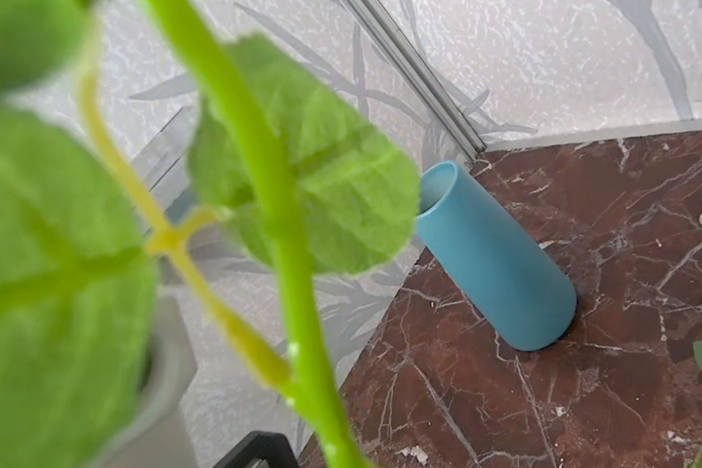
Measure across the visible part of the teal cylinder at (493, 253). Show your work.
True size ≈ 8.4 cm
Edges: (457, 285), (522, 228)
Size in pixels = √((522 − 457)² + (285 − 228)²) = 86 px
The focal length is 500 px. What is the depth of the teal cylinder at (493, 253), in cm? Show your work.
Distance from the camera = focal length × true size / size in pixels = 500 × 8.4 / 86 = 48.8 cm
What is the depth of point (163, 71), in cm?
65.8
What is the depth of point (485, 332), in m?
0.642
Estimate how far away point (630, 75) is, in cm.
64.8
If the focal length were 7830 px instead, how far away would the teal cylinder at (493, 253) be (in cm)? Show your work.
Distance from the camera = focal length × true size / size in pixels = 7830 × 8.4 / 86 = 764.8 cm
